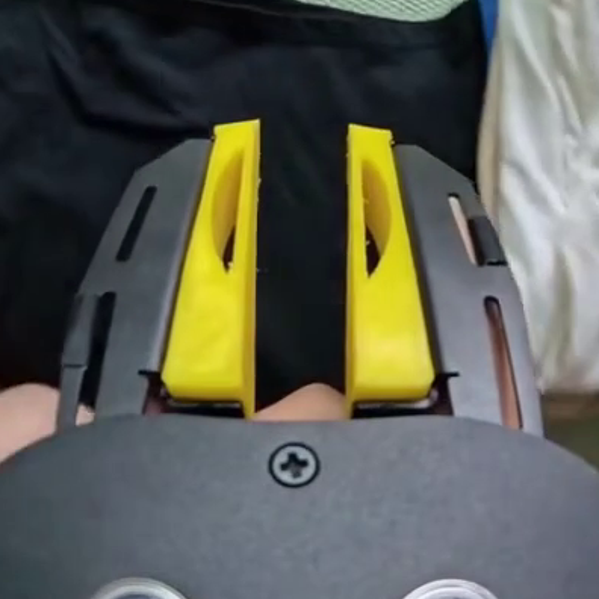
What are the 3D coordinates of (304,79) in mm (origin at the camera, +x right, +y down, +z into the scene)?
(3, -151, 266)

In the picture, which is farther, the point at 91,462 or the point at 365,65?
the point at 365,65

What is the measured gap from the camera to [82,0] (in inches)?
10.46

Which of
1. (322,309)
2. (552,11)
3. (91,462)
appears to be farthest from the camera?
(322,309)

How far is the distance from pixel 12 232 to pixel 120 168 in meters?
0.10

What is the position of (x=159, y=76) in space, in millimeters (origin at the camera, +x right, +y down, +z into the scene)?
(-105, -155, 267)

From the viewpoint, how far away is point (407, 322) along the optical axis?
0.07 metres

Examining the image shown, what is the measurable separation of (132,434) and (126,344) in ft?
0.06

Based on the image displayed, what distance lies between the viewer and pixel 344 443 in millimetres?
58

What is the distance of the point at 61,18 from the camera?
26.6 centimetres

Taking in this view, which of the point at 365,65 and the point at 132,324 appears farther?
the point at 365,65

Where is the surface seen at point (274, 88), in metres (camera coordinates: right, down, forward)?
(-0.018, -0.145, 0.268)

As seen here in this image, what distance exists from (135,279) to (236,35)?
0.27m

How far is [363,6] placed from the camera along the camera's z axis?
0.27m

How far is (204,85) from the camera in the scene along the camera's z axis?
26.8 cm

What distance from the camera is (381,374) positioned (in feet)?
0.23

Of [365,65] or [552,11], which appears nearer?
[552,11]

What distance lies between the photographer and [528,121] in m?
0.17

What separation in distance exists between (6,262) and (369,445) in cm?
30.7

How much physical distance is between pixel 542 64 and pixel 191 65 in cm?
23.8

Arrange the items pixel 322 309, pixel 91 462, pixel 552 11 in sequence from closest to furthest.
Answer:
pixel 91 462 → pixel 552 11 → pixel 322 309

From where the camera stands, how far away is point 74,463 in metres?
0.06

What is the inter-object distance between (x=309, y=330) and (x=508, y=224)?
0.13 metres
